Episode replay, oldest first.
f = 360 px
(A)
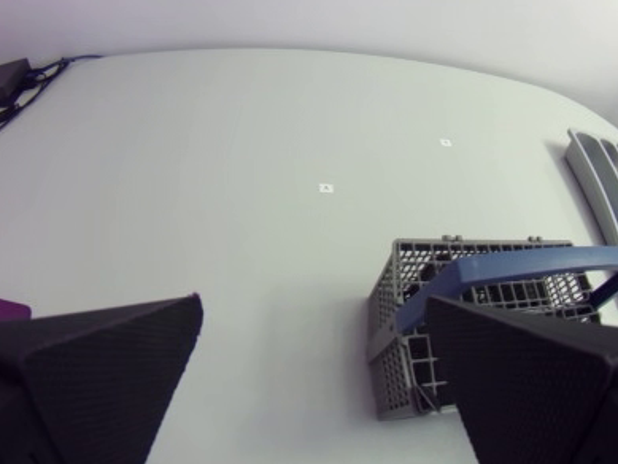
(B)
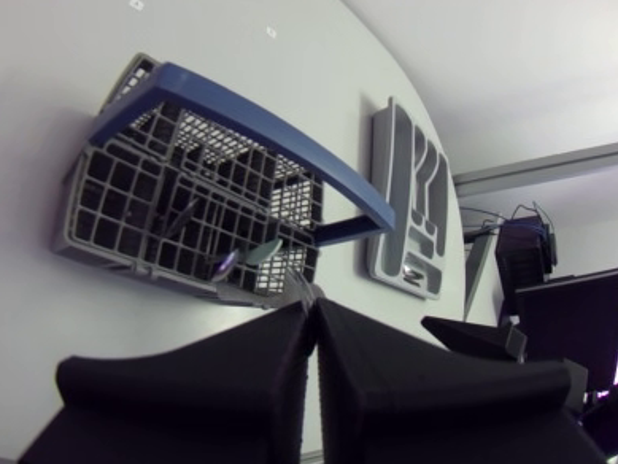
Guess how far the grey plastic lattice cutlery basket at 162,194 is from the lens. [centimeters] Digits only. 23.6
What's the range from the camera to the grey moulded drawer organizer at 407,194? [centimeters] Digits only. 67.8
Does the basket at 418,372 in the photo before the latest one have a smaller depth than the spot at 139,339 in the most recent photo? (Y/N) Y
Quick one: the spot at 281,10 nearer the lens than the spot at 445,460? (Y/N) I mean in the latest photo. N
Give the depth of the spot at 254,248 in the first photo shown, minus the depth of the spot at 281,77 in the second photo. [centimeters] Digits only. -9.3
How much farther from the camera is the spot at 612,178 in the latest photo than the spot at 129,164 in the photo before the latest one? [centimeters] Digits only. 77.5
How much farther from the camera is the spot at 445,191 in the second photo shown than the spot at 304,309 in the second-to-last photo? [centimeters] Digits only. 44.6
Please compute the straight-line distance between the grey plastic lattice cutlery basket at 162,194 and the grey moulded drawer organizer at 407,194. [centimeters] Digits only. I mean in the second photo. 53.3
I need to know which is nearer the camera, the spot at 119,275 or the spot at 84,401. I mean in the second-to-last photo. spot at 84,401
